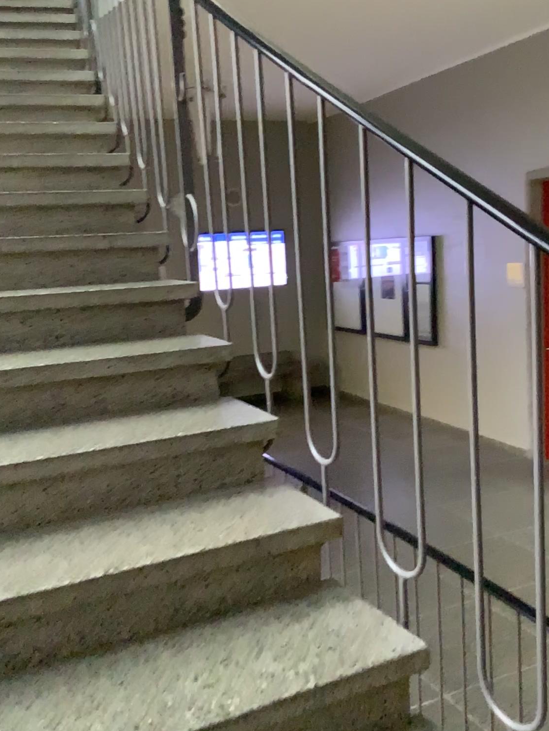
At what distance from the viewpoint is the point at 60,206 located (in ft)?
9.12

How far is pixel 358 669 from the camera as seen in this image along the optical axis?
137 centimetres

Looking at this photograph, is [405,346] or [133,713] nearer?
[133,713]

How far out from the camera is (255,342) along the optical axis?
2.06m

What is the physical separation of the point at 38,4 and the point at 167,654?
4.58 metres

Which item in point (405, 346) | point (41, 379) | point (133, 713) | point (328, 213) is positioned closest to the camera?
point (133, 713)

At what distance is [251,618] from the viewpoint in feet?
5.11

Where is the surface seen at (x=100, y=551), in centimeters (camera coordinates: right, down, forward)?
(-34, 36, 154)

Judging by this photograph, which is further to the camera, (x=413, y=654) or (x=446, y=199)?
(x=413, y=654)

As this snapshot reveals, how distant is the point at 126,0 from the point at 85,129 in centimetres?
61

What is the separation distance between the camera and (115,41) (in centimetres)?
306

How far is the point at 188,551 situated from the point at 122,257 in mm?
1308

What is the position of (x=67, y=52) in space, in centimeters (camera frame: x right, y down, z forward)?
(-111, -168, 417)

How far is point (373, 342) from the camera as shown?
144 cm

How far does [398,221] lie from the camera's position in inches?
54.1

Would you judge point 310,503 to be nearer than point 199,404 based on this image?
Yes

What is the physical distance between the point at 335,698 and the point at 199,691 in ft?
0.80

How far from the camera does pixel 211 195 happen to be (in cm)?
223

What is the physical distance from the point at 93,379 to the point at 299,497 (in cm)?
64

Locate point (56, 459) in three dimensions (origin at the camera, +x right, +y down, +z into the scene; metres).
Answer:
(-0.47, 0.21, 1.71)

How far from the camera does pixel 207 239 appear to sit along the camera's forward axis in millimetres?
2202

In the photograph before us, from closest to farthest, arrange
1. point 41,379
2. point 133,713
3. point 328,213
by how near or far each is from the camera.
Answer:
point 133,713, point 328,213, point 41,379

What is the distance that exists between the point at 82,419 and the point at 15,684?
76cm
